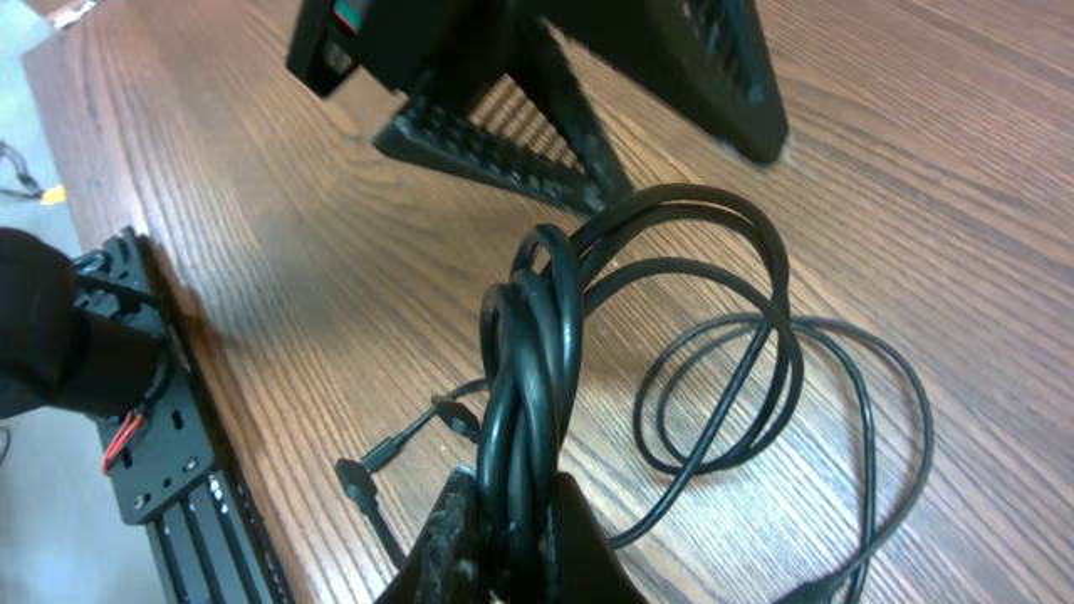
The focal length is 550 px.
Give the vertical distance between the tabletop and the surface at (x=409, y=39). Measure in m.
Its height is 0.250 m.
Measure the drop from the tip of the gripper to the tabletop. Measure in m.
The tips are 0.230 m up.
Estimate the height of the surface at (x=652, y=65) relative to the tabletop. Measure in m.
Its height is 0.248 m.
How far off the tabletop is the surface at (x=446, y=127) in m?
Its height is 0.218 m.
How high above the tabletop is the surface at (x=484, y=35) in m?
Its height is 0.222 m.
